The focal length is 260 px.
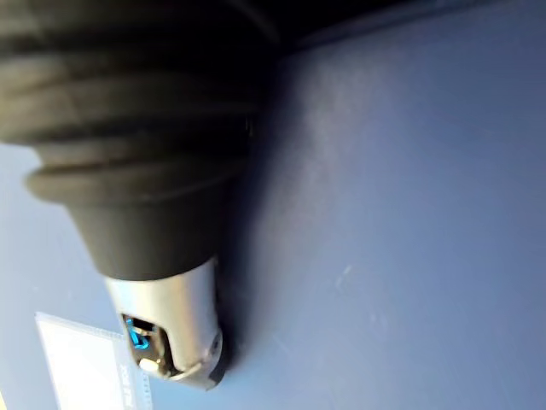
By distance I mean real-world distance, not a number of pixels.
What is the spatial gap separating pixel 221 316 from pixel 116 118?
0.112m

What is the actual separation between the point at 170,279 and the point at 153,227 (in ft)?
0.065

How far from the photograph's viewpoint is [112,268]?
0.278 feet

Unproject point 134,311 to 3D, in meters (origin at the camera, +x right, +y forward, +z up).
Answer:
(-0.046, 0.090, -0.034)

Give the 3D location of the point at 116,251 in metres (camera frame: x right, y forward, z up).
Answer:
(-0.047, 0.081, -0.011)

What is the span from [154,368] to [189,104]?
3.84 inches

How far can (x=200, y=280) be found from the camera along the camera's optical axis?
3.59 inches

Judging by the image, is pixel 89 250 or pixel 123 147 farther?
pixel 89 250

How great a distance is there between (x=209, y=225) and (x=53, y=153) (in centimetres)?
4.7

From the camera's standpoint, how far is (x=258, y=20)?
0.233 ft

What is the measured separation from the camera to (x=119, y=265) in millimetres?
83

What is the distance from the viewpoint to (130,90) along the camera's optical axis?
61 mm

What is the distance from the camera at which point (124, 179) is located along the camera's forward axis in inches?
2.72

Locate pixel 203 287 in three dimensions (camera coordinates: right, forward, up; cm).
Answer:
(-2.3, 9.3, -2.6)

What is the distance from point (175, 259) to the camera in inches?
3.25

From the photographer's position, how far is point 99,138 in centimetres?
6.5

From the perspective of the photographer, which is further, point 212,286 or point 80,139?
point 212,286

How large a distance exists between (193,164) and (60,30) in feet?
0.129

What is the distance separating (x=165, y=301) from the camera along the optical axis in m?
0.088

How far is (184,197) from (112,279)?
42 millimetres

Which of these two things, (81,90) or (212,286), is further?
(212,286)
